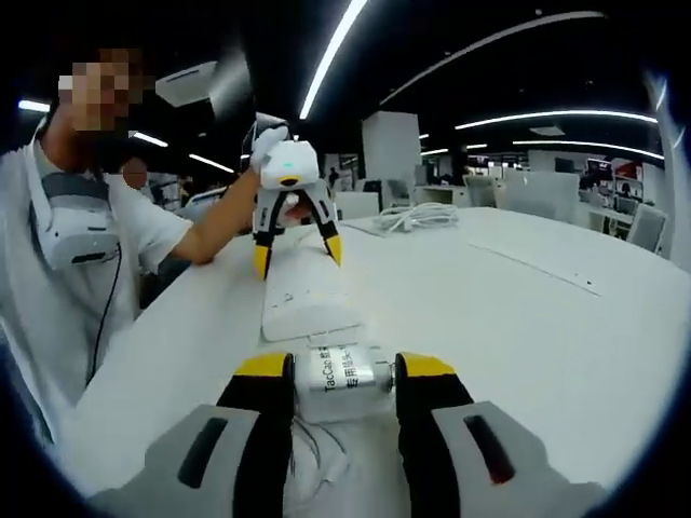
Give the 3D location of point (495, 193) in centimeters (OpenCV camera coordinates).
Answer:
(126.9, -55.7, 157.8)

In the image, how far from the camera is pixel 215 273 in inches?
14.73

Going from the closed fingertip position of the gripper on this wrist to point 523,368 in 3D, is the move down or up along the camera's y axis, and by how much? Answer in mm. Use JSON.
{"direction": "down", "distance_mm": 21}

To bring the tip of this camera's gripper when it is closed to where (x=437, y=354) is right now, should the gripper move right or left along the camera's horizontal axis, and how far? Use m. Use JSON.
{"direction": "right", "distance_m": 0.056}

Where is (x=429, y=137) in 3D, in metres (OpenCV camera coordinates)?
(2.128, -3.089, 4.927)

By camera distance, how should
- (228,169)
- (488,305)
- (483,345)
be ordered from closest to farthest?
1. (483,345)
2. (488,305)
3. (228,169)

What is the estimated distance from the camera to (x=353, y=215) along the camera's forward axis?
2.317 m

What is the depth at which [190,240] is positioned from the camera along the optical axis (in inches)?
15.90

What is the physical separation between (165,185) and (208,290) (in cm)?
577.8

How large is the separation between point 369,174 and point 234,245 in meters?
4.605

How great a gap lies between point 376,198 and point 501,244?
6.660 feet

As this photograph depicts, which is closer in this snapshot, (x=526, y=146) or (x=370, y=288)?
(x=370, y=288)

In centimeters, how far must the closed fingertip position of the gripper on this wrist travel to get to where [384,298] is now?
11.8

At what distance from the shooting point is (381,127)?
4.382 meters

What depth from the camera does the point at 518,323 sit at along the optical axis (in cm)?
15.7

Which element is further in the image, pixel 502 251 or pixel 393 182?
pixel 393 182

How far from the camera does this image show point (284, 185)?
267 millimetres

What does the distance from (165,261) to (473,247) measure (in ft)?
2.057

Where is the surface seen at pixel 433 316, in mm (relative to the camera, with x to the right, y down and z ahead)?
(81, 53, 195)

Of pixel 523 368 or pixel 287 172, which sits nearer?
pixel 523 368

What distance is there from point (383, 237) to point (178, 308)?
41.6cm

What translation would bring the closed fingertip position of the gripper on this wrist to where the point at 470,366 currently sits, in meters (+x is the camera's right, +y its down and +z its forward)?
(0.075, 0.019, 0.001)

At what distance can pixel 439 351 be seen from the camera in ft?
0.493

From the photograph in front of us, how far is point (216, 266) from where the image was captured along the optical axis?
42.1 cm

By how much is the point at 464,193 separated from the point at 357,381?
316.3 centimetres

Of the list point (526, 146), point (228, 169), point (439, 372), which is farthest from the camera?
point (228, 169)

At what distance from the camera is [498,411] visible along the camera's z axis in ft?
0.161
